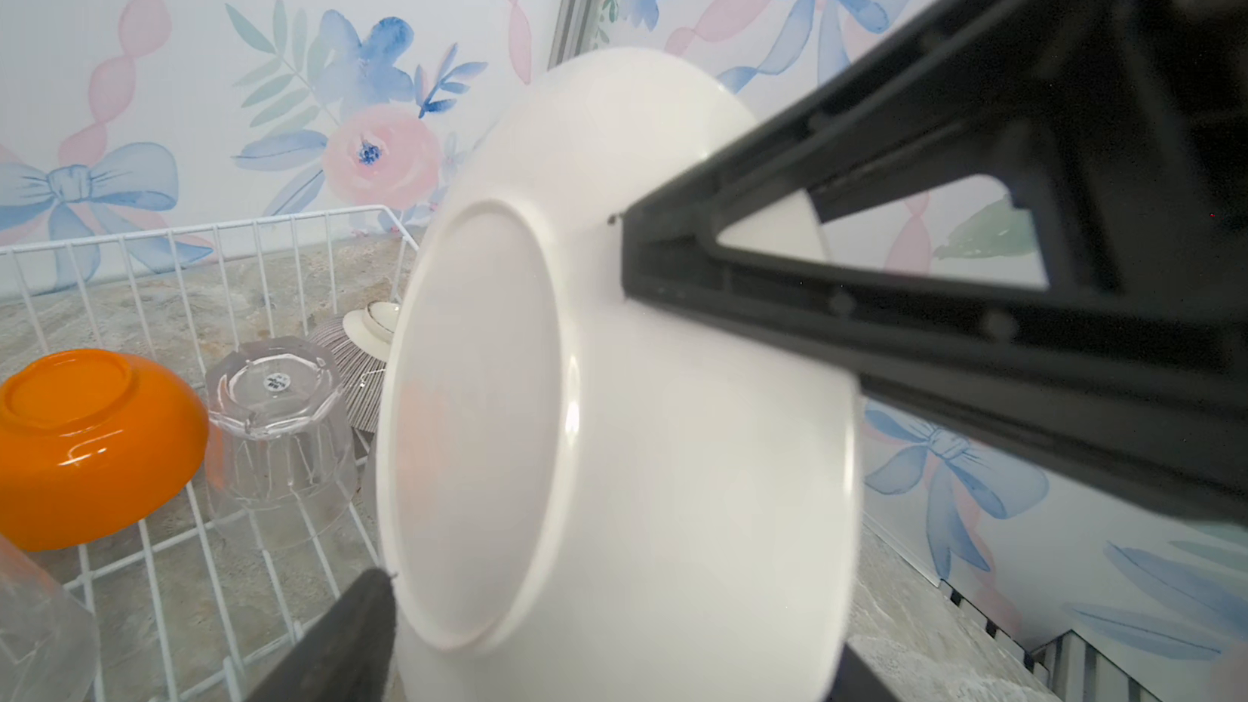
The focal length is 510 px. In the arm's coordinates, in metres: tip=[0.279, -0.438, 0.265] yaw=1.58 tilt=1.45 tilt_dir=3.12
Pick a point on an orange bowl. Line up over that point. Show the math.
Orange bowl: at (77, 449)
Where the gripper would land: (566, 596)
Error right in the image ≈ -0.222 m
Error up in the image ≈ 0.135 m
Image right, in the arm's axes = (cos(yaw), sin(yaw)) = (cos(1.58), sin(1.58)) = (-0.009, 1.000)
Image up, in the arm's axes = (-sin(yaw), cos(yaw)) = (-1.000, -0.009)
Move = error right × image right + error up × image up = -0.222 × (-0.009, 1.000) + 0.135 × (-1.000, -0.009) = (-0.133, -0.223) m
Goal = tip + move = (0.279, -0.438) + (-0.133, -0.223) = (0.146, -0.661) m
Distance to move = √((-0.133)² + (-0.223)²) = 0.260 m
Lined up before moving (within 0.02 m)? 0.260 ≥ 0.02, so no
